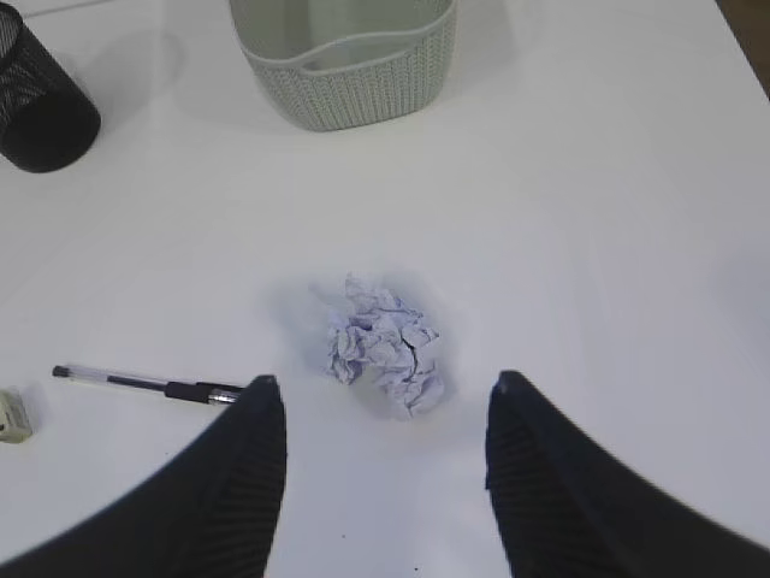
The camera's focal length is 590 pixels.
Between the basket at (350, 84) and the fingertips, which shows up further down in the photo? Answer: the fingertips
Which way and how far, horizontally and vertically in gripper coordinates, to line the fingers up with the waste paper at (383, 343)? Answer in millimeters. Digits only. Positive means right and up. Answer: [4, -105]
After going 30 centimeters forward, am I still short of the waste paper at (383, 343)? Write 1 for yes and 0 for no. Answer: 0
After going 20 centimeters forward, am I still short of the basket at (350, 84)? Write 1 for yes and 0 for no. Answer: 1
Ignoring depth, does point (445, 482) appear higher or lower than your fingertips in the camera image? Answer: lower
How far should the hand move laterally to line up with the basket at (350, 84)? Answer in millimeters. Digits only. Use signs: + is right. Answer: -14
